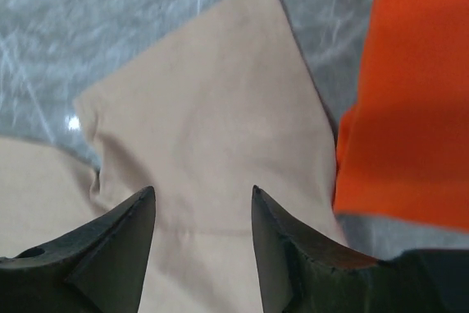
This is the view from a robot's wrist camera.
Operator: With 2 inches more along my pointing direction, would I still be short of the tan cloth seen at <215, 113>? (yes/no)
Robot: Yes
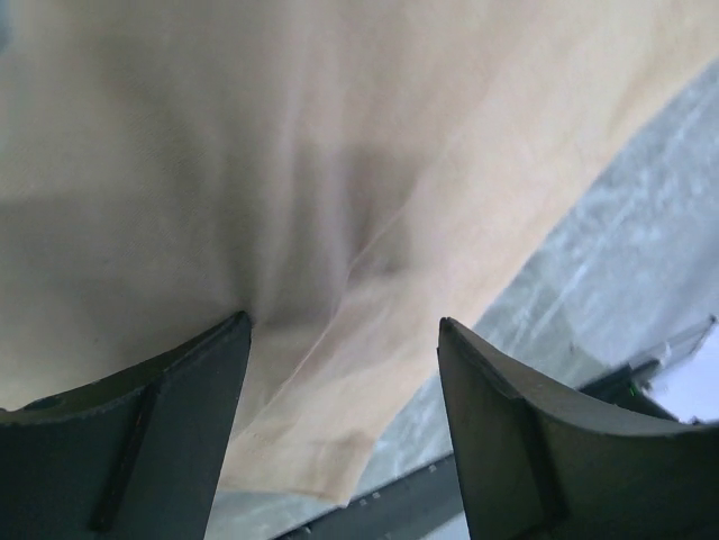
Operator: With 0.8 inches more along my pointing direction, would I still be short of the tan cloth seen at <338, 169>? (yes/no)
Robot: Yes
